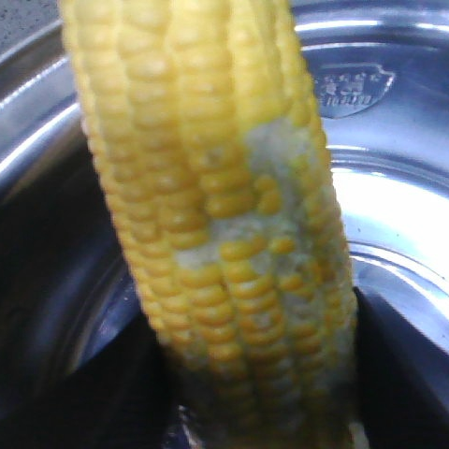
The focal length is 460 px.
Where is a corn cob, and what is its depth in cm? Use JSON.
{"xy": [203, 130], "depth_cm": 7.2}
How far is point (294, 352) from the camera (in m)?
0.088
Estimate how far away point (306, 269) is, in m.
0.083
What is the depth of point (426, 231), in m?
0.173
